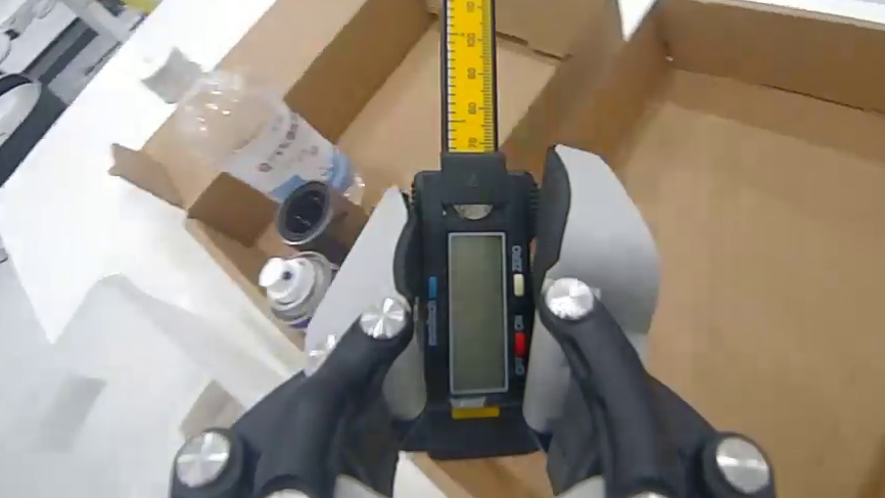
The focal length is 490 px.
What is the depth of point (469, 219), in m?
0.116
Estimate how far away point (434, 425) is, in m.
0.113
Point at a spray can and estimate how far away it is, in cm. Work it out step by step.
Location: (295, 282)
Endpoints: (276, 317), (308, 252)
Apparent size = √((308 - 276)² + (317 - 252)²) = 72 px
Real size ≈ 4.0 cm
Distance = focal length × real size / apparent size = 490 × 4.0 / 72 = 27.2 cm
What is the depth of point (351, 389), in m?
0.076
